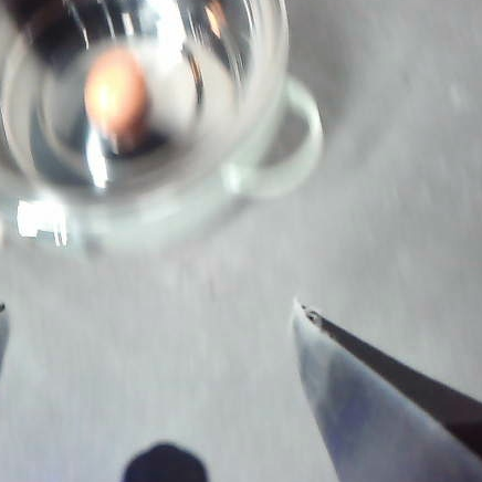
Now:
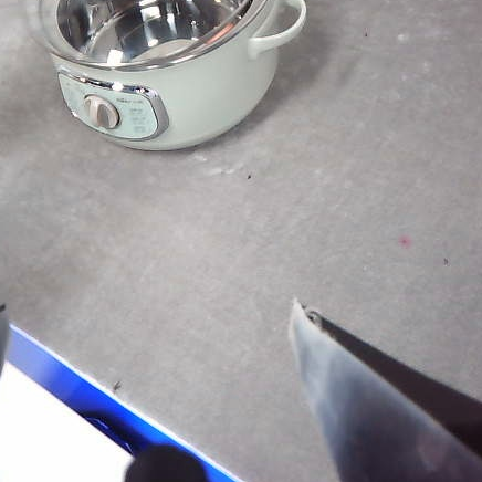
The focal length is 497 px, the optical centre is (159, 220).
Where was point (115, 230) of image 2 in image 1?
[36, 347]
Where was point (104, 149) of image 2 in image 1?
hidden
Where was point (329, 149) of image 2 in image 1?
[321, 276]
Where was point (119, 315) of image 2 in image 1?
[33, 468]
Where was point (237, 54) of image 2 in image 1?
[207, 196]
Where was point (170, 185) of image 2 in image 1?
[111, 291]
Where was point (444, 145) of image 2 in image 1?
[471, 298]
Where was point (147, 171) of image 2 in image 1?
[83, 264]
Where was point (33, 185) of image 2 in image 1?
out of view
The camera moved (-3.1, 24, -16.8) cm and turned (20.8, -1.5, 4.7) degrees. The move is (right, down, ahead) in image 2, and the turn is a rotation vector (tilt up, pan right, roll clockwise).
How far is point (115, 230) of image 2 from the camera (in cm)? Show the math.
Match in image 1: (36, 347)
Lens distortion: small
Without the rotation = (36, 347) rotated by (-20.8, 1.5, -4.7) degrees = (49, 580)
Disparity in y = 580 - 230 = 350 px
Pixels from centre = 580 - 220 = 360 px
Depth = (focal length × move down - pixels from centre × move ahead) / disparity = (497 × 24 - 360 × (-16.8)) / 350 = (11928 - (-6048)) / 350 = 17976 / 350 = 51.4 cm
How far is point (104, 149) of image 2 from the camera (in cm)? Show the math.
Match in image 1: hidden, so can't triangulate
Depth ≈ 57.1 cm
